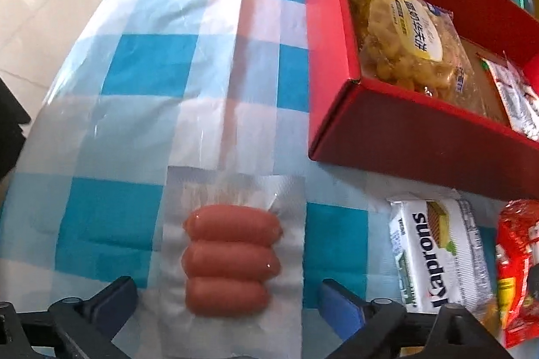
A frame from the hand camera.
Moving the red box seen at column 371, row 124 horizontally to reach the sausage pack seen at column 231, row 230: right or left?
=> left
Is the sausage pack wider than 50 millimeters in width? Return a boolean.
=> true
Looking at the picture, is the sausage pack down or up from the red box seen at column 371, row 124? Just say which.
=> down
